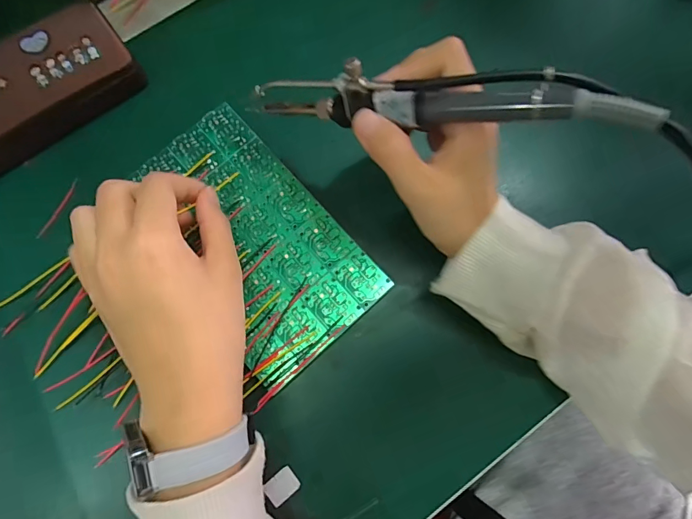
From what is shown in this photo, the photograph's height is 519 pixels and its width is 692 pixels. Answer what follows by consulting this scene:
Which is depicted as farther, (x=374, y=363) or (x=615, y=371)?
(x=374, y=363)

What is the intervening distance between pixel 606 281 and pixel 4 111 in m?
0.381

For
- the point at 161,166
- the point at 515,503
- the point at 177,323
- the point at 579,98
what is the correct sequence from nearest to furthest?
the point at 579,98 → the point at 177,323 → the point at 161,166 → the point at 515,503

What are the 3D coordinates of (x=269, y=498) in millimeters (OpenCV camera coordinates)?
(-46, 145, 251)

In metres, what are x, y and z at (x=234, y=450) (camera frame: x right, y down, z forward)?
(-0.056, 0.096, 0.208)

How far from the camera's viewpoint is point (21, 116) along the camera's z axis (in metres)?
0.272

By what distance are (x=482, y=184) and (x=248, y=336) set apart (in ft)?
0.539

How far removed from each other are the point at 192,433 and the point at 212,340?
0.138 feet

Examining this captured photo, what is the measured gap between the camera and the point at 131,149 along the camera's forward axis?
1.090ft

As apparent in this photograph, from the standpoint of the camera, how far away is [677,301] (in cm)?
22.2

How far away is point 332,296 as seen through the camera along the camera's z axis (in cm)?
26.5

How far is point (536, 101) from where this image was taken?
175 mm

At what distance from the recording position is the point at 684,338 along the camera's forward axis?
0.217 m

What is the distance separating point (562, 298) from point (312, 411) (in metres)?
0.167

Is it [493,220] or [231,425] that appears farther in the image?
[493,220]

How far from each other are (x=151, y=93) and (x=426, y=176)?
250 mm

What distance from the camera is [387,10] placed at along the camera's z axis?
1.078 feet

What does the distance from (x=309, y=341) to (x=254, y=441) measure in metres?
0.066

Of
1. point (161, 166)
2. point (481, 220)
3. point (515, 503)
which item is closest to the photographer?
point (481, 220)

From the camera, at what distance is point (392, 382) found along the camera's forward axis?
0.938ft

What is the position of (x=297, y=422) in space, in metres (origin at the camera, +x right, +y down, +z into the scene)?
(-0.031, 0.105, 0.267)

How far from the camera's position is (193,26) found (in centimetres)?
33.1

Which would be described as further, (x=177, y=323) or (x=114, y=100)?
(x=114, y=100)
